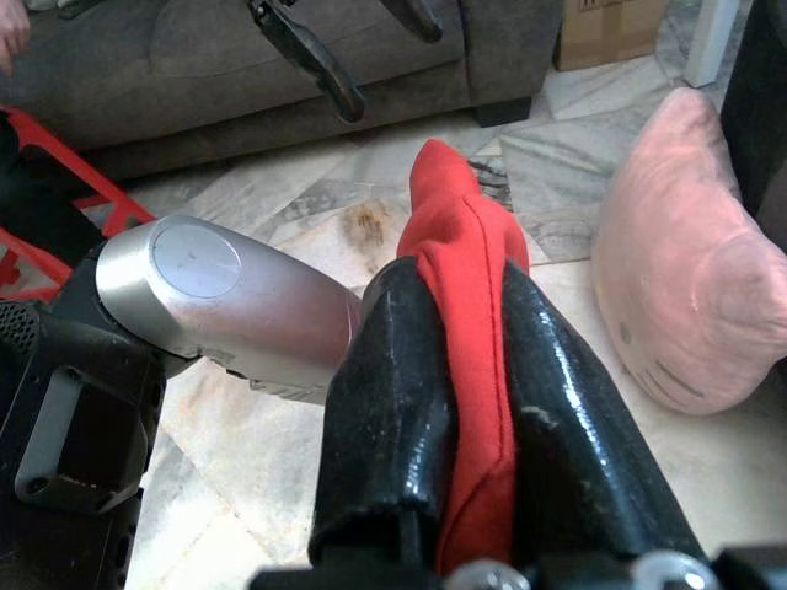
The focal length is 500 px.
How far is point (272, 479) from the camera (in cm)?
86.2
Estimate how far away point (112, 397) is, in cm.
21.3
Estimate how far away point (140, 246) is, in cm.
25.4
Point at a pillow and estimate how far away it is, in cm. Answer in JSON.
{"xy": [690, 279], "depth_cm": 58.6}
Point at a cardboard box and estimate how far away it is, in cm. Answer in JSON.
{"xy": [603, 31], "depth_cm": 117.7}
